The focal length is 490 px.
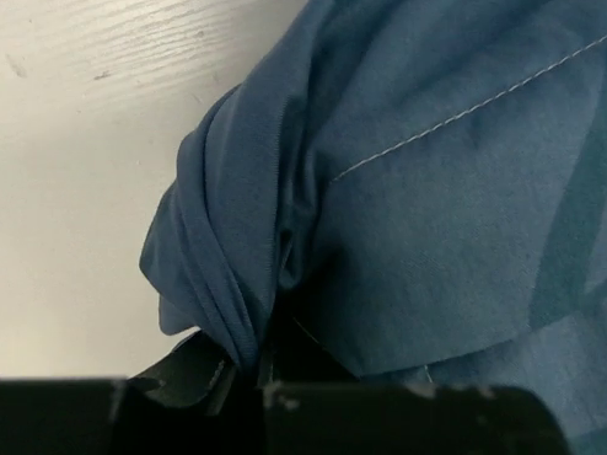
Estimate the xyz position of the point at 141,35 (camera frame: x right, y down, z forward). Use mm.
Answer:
(-81, -96, 239)

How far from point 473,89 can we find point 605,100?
2.04 inches

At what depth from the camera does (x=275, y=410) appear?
32 millimetres

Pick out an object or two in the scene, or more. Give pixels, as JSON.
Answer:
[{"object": "blue fabric", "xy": [223, 253]}]

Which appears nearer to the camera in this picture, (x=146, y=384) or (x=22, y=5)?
(x=146, y=384)

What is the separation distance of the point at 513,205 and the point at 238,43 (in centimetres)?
15.5

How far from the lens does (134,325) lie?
1.008 feet

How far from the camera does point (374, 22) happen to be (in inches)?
7.11

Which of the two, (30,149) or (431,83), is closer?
(431,83)

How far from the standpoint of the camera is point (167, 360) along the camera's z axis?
3.36 inches

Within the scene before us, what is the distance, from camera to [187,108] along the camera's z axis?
25.6 cm

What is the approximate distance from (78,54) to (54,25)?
0.65 inches

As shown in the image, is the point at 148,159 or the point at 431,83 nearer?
the point at 431,83

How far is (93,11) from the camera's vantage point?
0.23 metres

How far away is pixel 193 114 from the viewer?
25.8 cm

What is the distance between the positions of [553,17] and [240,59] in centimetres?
14.2

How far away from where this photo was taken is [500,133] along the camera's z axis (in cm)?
17.6

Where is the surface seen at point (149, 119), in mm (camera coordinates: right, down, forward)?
(-83, -58, 256)
